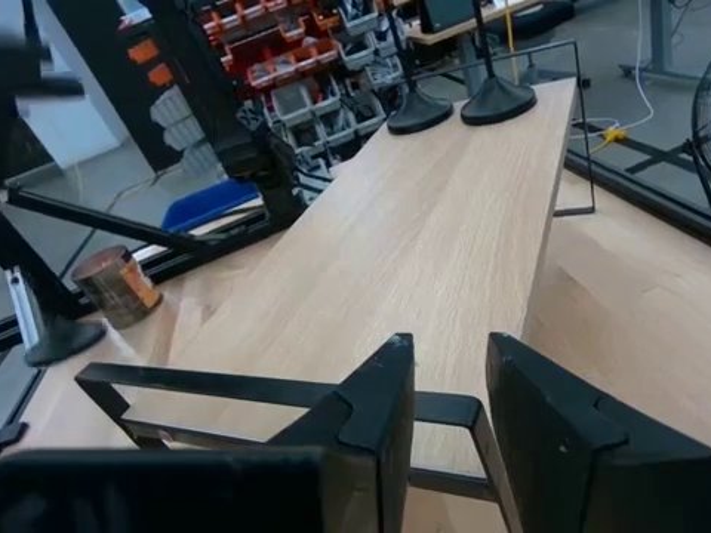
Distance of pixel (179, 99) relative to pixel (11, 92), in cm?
293.8 cm

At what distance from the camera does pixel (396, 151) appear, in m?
0.441 m

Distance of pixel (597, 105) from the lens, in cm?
276.7 cm

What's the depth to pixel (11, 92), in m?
0.385 m

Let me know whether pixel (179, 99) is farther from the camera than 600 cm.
no

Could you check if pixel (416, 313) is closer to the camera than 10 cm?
no

